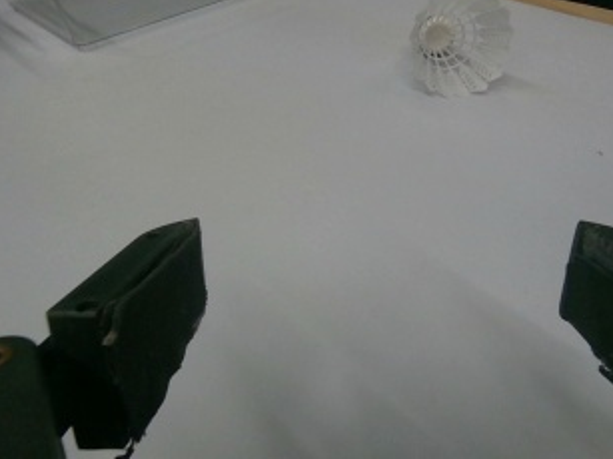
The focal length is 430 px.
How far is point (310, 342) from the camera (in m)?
0.156
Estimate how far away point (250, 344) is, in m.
0.156
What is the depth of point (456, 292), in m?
0.169
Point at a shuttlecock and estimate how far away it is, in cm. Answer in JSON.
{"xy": [460, 40], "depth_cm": 27.1}
